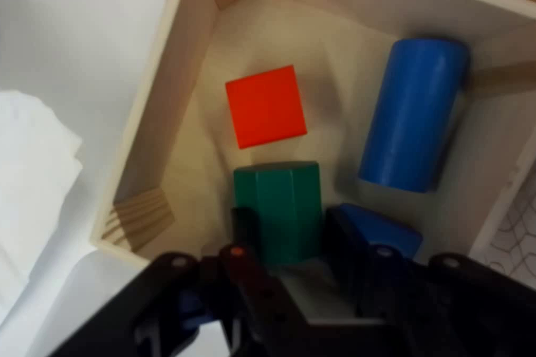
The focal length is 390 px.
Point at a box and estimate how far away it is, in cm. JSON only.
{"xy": [155, 148], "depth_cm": 18.5}
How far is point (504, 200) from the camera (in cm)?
14.9
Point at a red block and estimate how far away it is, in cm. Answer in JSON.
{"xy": [266, 107], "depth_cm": 17.2}
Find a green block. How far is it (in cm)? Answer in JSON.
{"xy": [281, 212], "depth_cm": 16.3}
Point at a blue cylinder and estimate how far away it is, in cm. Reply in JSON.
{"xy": [414, 113], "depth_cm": 17.5}
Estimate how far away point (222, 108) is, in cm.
20.7
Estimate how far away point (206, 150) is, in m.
0.21
